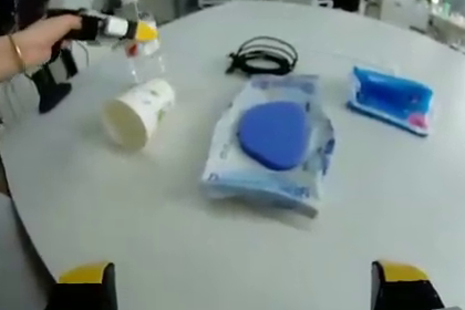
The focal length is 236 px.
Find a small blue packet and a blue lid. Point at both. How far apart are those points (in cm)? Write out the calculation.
Small blue packet: pixel (390, 96), depth ≈ 27.8 cm
Blue lid: pixel (275, 141), depth ≈ 24.1 cm
Offset across the image ≈ 19.2 cm
Depth offset = 27.8 - 24.1 = 3.7 cm
Distance = √(offset across the image² + depth offset²) = √(19.2² + 3.7²) = 19.6 cm
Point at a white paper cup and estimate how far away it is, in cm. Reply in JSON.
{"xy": [136, 113], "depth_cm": 22.5}
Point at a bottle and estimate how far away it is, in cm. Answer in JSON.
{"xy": [141, 55], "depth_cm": 32.2}
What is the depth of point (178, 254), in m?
0.177
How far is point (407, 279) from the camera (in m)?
0.070
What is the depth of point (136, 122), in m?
0.233
